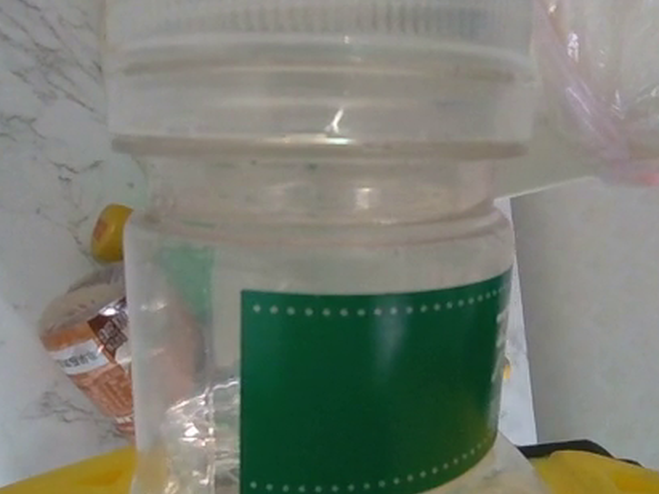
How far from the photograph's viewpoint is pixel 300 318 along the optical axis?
0.235 feet

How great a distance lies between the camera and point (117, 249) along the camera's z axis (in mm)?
327

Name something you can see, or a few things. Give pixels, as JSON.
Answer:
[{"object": "clear bottle", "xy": [363, 417]}]

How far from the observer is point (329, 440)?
0.236 feet

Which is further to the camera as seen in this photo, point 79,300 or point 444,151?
point 79,300

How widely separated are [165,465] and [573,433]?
2.444ft

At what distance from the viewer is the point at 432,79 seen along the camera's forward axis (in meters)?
0.074

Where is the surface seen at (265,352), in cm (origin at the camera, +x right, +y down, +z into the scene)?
(-0.7, 1.2, 7.2)

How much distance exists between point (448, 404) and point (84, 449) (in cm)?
28.6

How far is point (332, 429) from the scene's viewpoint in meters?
0.072

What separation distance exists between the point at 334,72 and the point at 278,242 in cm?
2.0

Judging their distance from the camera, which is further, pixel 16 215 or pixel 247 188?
pixel 16 215

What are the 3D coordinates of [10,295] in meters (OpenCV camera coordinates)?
(-0.153, 0.024, 0.307)

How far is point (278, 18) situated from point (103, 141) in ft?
1.052

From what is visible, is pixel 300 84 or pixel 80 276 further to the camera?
pixel 80 276

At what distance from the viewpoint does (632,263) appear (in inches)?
28.48

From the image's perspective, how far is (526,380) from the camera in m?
0.706

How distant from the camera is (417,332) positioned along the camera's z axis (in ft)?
0.237
